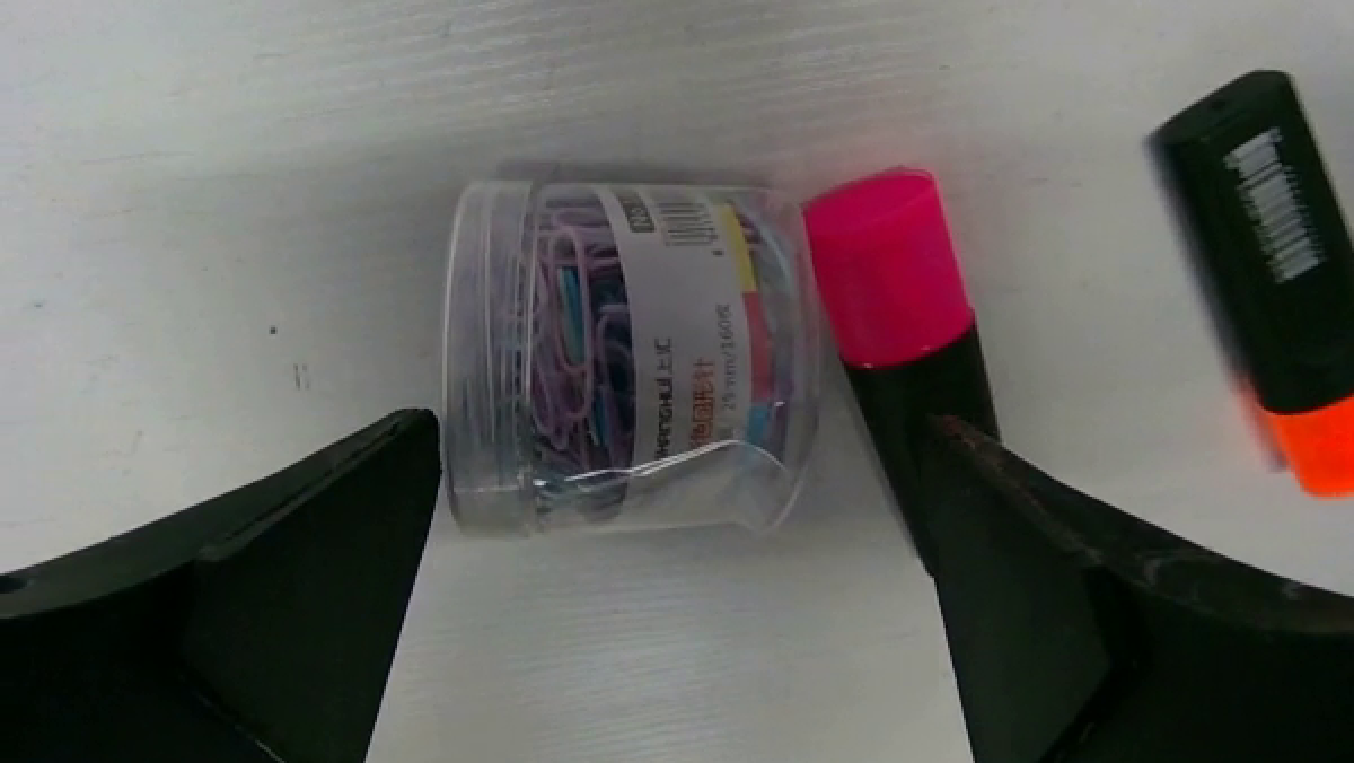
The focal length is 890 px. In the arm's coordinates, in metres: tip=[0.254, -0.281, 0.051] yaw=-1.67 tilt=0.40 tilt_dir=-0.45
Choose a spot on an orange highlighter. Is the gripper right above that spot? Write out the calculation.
Orange highlighter: at (1276, 262)
Where the gripper would land: (673, 433)
Offset right in the picture ≈ 0.120 m
Offset up in the picture ≈ 0.016 m
Picture right, in the arm's axes = (cos(yaw), sin(yaw)) = (cos(-1.67), sin(-1.67)) = (-0.099, -0.995)
Picture up, in the arm's axes = (-sin(yaw), cos(yaw)) = (0.995, -0.099)
Move = offset right × picture right + offset up × picture up = 0.120 × (-0.099, -0.995) + 0.016 × (0.995, -0.099) = (0.004, -0.121) m
Target = tip + move = (0.254, -0.281) + (0.004, -0.121) = (0.258, -0.402) m
Distance to move = √(0.004² + (-0.121)²) = 0.121 m
Lined up (within 0.02 m)? 0.121 ≥ 0.02, so no
